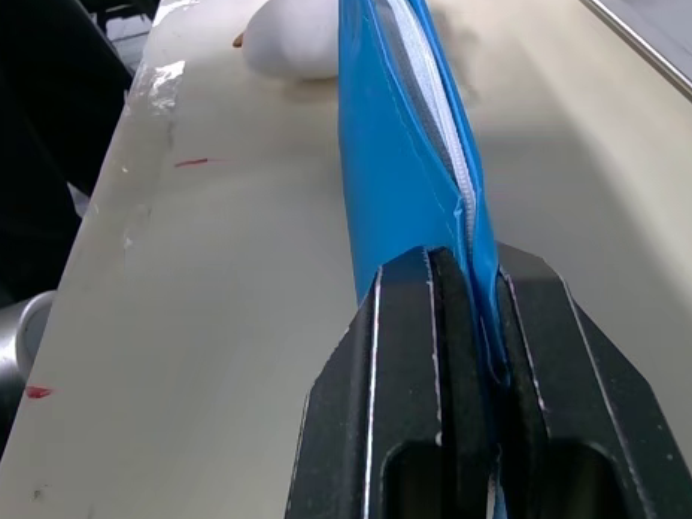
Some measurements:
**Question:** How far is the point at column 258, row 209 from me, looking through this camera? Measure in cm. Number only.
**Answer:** 22.6

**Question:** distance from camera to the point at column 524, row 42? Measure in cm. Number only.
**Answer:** 25.9

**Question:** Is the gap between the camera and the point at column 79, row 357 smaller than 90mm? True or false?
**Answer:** false

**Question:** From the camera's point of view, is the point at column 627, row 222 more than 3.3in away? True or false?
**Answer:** true

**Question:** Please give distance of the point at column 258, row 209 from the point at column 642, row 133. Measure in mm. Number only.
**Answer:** 144

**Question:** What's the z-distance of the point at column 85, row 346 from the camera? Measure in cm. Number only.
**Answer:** 20.0

